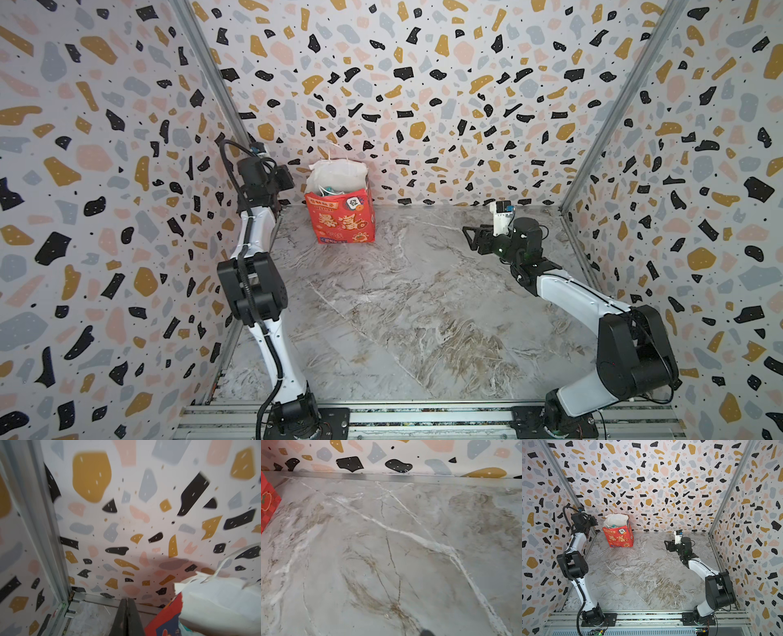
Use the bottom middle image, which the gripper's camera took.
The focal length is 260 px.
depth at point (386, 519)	40.6 cm.
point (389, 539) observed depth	38.6 cm.
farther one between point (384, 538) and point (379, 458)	Point (379, 458).
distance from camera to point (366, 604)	33.7 cm.
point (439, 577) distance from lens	34.4 cm.
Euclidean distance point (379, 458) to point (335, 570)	21.4 cm.
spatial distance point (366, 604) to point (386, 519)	12.8 cm.
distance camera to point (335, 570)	37.2 cm.
